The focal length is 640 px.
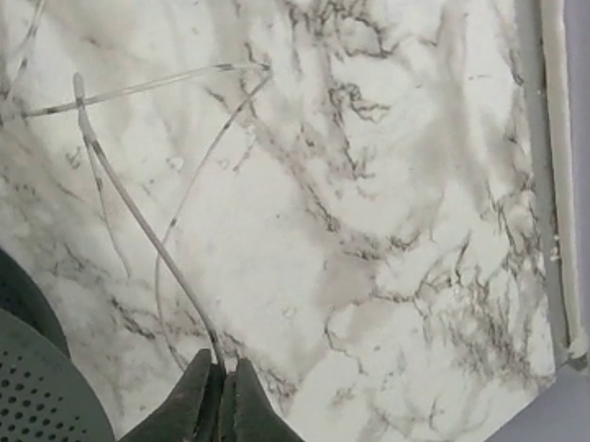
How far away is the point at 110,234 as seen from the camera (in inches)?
10.00

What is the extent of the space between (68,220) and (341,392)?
19.5cm

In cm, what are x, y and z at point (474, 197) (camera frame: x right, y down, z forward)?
(9.8, -1.2, 36.3)

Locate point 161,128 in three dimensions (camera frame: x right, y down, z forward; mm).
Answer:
(-52, -35, 250)

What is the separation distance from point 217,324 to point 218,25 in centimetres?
13.3

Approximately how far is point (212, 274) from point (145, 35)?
10.6 centimetres

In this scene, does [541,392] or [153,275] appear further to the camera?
[541,392]

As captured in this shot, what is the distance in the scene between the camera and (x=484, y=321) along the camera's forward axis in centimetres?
41.4

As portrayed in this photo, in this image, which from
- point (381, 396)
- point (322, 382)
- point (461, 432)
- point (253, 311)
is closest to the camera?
point (253, 311)

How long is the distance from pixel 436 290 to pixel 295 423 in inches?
4.40

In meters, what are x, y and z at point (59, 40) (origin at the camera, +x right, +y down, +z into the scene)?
(-0.080, -0.061, 0.219)

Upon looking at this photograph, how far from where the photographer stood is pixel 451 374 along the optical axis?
0.418 meters

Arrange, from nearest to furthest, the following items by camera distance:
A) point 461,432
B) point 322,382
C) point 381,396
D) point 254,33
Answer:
point 254,33 < point 322,382 < point 381,396 < point 461,432

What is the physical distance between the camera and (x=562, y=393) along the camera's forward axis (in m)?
0.526

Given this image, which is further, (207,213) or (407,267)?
(407,267)

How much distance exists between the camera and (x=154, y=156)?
0.829 feet

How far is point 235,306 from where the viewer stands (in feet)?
0.988

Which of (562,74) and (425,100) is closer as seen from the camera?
(425,100)

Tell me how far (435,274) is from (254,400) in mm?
273

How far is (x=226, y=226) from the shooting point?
0.282 m

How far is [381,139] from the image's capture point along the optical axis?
31.2 cm

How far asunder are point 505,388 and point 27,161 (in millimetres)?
368

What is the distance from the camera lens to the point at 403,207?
1.104 ft
